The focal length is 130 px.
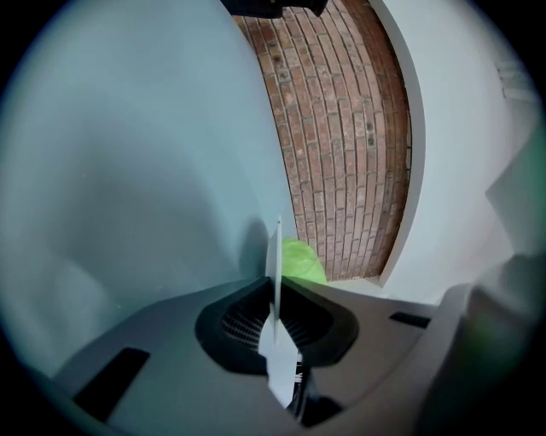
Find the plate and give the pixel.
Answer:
[278, 251]

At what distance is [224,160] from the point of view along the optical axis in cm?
13.9

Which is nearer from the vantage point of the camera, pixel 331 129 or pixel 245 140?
pixel 245 140

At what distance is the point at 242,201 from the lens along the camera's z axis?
175mm

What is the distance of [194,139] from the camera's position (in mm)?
96

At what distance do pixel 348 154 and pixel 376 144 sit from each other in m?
0.155

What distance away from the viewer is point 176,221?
7.7 cm

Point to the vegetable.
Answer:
(299, 260)

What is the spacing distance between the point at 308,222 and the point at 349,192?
0.901ft

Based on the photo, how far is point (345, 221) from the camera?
26.84 inches

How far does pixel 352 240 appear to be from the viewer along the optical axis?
73.5 cm

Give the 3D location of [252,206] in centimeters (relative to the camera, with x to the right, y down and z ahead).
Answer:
(-3.3, -1.5, 20.4)

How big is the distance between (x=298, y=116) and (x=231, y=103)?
1.430 ft

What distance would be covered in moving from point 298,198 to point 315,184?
0.114 metres

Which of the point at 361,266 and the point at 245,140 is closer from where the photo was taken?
the point at 245,140

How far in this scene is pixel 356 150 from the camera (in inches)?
19.46

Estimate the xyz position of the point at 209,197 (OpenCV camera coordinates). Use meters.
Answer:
(-0.060, -0.017, 0.113)

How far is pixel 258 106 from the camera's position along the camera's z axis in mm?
281

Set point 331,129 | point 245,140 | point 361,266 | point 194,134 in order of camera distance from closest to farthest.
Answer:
point 194,134 → point 245,140 → point 331,129 → point 361,266
